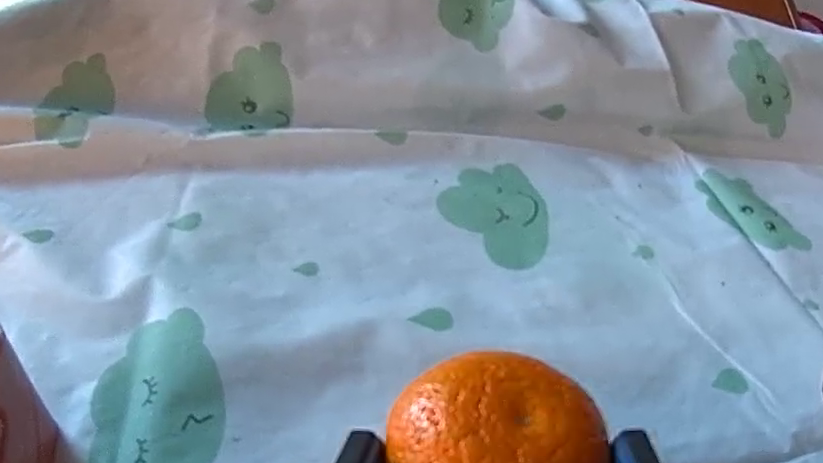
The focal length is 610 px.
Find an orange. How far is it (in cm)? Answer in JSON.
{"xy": [494, 440], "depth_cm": 10.7}
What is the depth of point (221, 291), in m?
0.187
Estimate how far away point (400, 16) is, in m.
0.286
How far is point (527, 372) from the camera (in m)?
0.119
